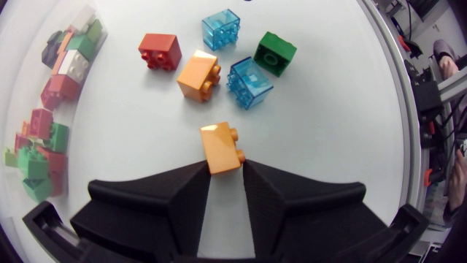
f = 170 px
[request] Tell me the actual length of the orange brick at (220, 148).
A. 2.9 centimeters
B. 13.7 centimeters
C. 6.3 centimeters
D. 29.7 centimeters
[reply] A
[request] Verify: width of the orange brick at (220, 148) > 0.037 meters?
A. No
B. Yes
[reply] A
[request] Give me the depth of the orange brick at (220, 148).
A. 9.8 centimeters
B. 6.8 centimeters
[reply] A
